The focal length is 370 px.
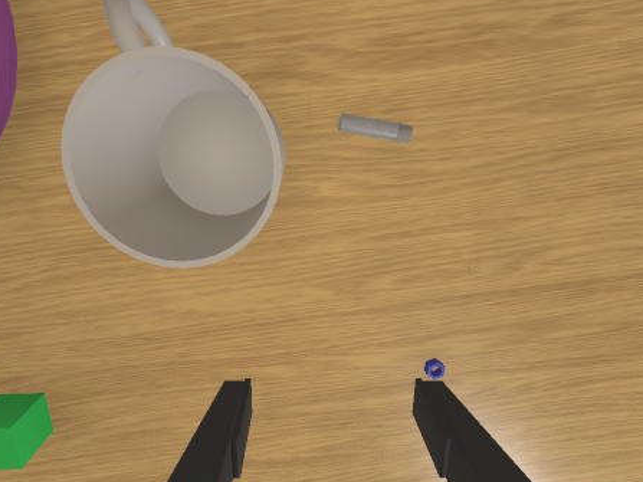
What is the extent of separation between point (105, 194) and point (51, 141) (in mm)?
106

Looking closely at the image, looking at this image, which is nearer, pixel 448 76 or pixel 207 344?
pixel 448 76

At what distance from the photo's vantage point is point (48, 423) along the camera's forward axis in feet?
0.872

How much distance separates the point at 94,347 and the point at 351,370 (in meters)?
0.189

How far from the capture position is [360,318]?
26.6 centimetres

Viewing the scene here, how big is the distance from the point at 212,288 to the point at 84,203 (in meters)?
0.125

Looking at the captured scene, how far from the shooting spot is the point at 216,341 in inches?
10.33

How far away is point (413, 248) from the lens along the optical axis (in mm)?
255

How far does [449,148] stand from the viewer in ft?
0.783

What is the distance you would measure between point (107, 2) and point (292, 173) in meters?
0.127

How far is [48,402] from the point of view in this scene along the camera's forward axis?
0.265 meters

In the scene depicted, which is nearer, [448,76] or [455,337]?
[448,76]

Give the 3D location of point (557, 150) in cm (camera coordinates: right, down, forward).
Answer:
(15.3, -5.9, 24.5)

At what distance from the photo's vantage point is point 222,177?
0.228 m

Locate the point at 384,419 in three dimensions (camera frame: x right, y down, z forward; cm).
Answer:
(5.0, 14.2, 29.2)

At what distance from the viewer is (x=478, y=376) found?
0.288 metres

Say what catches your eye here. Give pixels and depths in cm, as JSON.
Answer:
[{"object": "mug", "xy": [169, 146], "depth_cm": 22.0}, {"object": "nut", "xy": [436, 371], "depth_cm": 28.1}, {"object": "battery", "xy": [374, 128], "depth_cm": 22.1}, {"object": "cube", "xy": [6, 432], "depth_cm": 23.0}]
